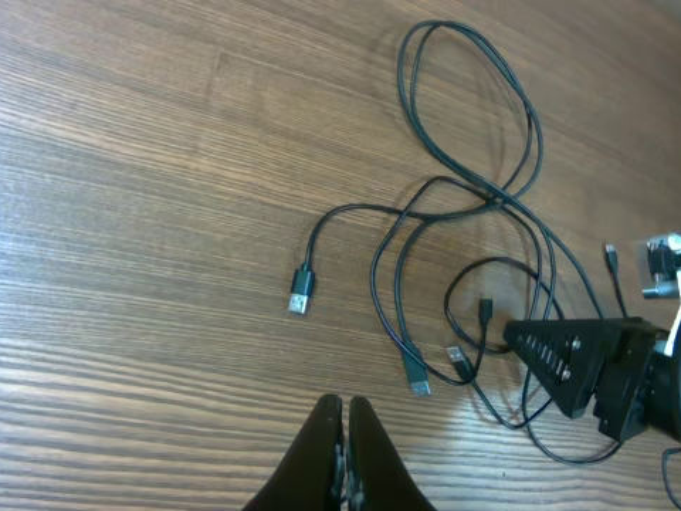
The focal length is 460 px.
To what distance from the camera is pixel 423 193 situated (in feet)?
1.252

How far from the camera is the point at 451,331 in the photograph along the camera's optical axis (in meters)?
0.369

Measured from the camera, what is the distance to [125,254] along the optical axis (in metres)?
0.287

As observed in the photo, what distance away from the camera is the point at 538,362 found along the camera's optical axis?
1.043 feet

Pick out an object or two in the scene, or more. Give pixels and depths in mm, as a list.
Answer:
- free USB plug (302, 290): 319 mm

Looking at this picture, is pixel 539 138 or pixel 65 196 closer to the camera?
pixel 65 196

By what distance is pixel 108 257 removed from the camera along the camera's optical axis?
28.4 centimetres

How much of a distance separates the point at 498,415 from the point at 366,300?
0.489 feet

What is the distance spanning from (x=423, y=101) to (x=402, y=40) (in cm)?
5.8

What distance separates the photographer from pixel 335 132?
36.0 centimetres

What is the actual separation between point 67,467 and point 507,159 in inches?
16.03

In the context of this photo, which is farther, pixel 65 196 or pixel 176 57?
pixel 176 57

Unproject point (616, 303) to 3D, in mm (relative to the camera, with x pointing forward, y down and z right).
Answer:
(448, 47, 274)

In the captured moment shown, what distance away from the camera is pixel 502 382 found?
38.0 centimetres

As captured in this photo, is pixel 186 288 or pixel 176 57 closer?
pixel 186 288

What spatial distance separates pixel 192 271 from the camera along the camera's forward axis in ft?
0.987

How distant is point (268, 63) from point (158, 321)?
0.672ft

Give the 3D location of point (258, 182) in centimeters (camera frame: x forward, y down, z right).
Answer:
(32.9, -5.2, -5.8)
